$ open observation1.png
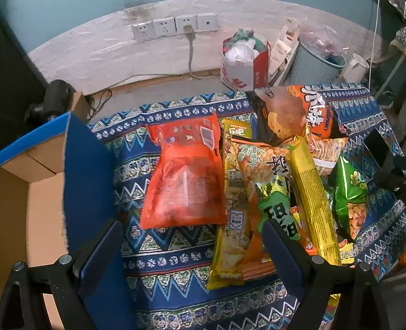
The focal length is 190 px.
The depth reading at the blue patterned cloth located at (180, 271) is 19.4 centimeters.
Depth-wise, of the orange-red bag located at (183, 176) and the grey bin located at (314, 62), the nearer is the orange-red bag.
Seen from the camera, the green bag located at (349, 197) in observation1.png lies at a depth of 20.6 centimeters.
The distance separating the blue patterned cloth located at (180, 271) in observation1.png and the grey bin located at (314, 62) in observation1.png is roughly 81.5 centimeters.
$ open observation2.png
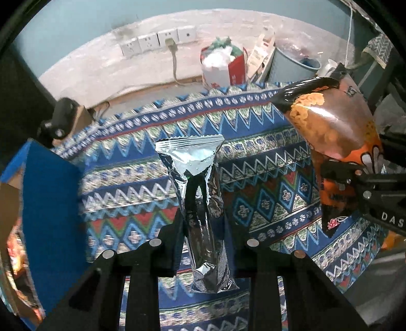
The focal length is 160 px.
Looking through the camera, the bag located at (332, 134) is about 9.3 centimeters away.
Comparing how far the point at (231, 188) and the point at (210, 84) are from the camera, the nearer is the point at (231, 188).
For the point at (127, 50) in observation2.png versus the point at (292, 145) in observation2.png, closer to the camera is the point at (292, 145) in observation2.png.
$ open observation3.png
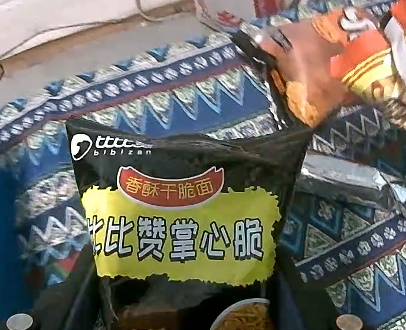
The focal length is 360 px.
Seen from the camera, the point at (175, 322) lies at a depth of 9.3 centimeters.
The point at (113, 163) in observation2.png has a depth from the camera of 20.2 centimeters.
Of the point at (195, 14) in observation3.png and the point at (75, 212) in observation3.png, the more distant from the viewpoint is the point at (195, 14) in observation3.png.
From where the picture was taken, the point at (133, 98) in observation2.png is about 75.5 centimeters away.
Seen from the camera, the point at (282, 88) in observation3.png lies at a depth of 26.1 centimeters.
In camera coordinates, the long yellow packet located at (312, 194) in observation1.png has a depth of 19.2 centimeters.
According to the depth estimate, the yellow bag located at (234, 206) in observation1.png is 21.1 centimeters from the camera.
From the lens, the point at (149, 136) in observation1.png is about 26.3 centimeters away.
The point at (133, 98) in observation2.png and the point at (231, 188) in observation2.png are 79.8 centimeters apart.
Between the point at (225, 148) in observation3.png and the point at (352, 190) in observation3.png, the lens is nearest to the point at (225, 148) in observation3.png.
